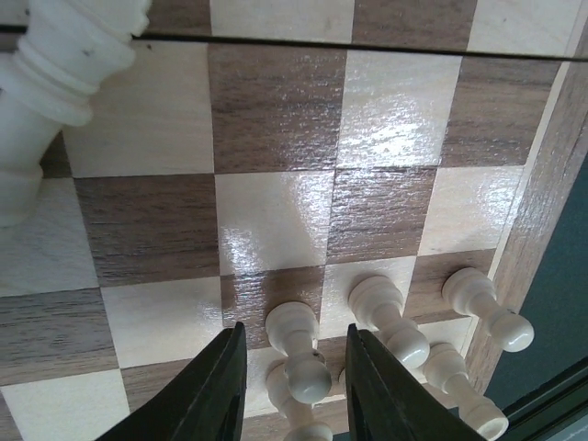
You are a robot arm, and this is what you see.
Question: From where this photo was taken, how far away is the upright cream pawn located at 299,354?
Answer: 95 millimetres

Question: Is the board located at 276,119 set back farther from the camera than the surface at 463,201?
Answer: No

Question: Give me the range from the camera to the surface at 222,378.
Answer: 69 millimetres

